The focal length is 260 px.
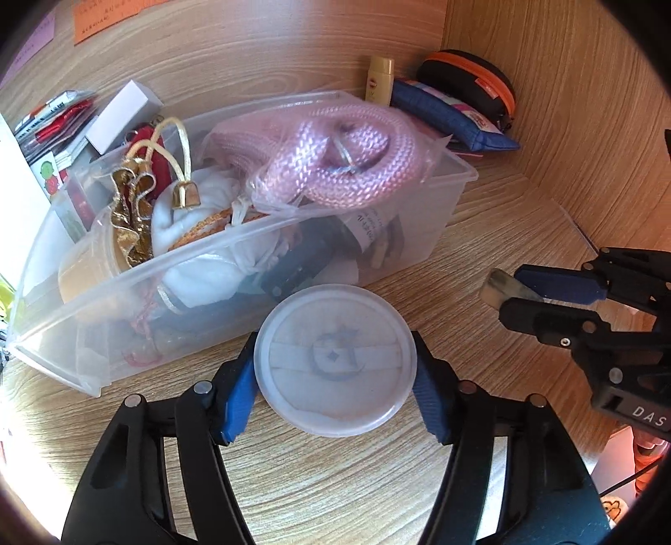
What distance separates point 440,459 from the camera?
3.80 inches

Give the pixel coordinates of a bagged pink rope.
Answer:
(336,164)

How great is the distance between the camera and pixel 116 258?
82 millimetres

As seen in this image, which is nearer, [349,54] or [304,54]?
[304,54]

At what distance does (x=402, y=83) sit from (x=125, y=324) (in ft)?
1.283

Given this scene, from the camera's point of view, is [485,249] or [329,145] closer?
[329,145]

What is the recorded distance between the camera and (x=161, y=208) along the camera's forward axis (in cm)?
8.4

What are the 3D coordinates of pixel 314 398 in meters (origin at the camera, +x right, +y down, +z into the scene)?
(-0.008, 0.046, 0.085)

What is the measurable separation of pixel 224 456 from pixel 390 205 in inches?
5.56

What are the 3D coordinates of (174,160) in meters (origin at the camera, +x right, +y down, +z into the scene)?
(-0.060, -0.041, 0.076)

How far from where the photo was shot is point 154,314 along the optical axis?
8.3 centimetres

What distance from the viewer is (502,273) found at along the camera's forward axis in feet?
0.395

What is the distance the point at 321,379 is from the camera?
0.294 ft

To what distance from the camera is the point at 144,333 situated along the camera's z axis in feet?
0.289

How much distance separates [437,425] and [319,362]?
49 millimetres

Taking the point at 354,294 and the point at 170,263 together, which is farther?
the point at 354,294

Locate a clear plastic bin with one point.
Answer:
[445, 218]

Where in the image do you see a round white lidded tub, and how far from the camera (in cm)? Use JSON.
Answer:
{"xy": [336, 359], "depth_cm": 9.5}

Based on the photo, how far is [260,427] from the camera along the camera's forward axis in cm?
10.5

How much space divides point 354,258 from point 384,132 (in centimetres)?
6.4
